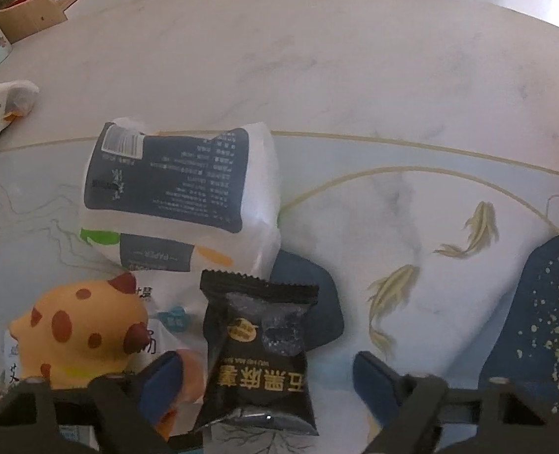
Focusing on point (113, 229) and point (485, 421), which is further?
point (113, 229)

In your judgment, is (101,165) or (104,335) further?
(101,165)

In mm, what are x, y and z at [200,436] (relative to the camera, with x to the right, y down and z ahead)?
(-33, 86, 133)

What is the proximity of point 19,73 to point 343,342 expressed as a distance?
56.4 centimetres

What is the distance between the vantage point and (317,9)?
346 mm

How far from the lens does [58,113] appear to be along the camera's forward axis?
0.315 metres

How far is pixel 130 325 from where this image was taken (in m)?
0.128

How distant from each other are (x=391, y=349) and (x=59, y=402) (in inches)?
5.67

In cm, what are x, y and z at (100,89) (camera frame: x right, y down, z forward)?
(-17.6, -14.3, 32.1)

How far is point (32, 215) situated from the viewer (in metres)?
0.245

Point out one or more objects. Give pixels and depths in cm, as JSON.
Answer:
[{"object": "bench", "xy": [378, 83], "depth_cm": 26.6}, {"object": "black snack sachet", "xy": [262, 354], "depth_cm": 13.9}]

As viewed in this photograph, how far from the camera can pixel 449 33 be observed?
30.4 cm

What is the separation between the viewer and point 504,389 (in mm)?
74

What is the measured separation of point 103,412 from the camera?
67 mm

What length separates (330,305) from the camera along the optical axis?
179mm

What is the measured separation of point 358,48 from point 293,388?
0.282m

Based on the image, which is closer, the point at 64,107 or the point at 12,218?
the point at 12,218

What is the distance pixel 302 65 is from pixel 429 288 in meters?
0.208
